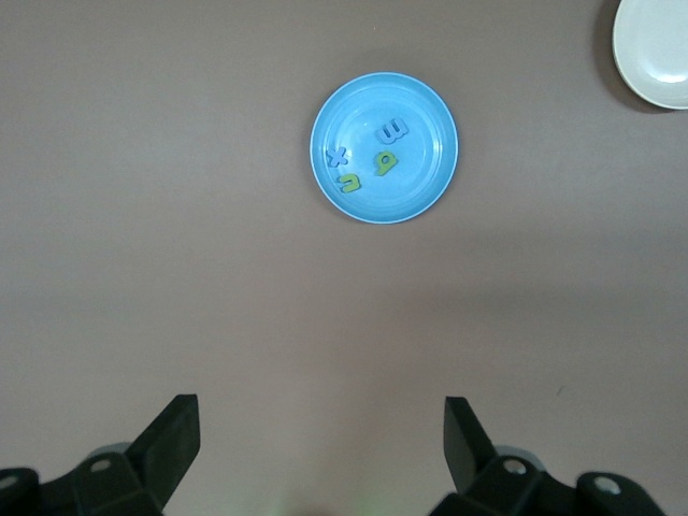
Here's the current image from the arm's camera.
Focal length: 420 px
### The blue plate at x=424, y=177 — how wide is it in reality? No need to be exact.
201 millimeters

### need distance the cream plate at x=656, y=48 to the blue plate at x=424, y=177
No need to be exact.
347 millimeters

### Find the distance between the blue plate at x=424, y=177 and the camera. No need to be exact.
581 millimeters

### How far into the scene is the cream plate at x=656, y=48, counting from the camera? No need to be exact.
549 millimeters

